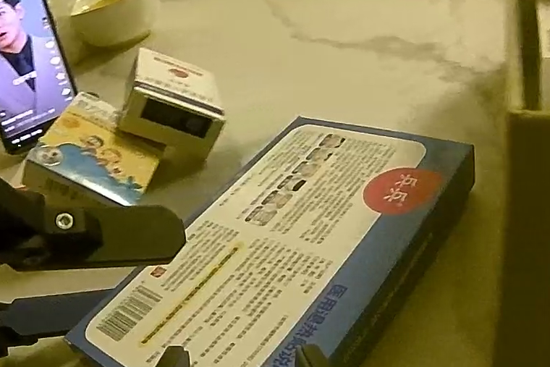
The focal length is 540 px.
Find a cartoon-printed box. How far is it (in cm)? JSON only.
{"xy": [98, 158], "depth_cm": 29.8}
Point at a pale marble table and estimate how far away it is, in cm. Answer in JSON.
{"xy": [381, 43], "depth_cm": 40.5}
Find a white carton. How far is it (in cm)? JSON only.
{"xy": [174, 100], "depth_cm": 31.2}
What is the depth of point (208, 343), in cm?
19.3
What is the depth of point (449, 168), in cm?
22.7
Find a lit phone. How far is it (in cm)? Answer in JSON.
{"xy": [15, 50], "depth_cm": 40.0}
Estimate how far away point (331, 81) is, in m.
0.376
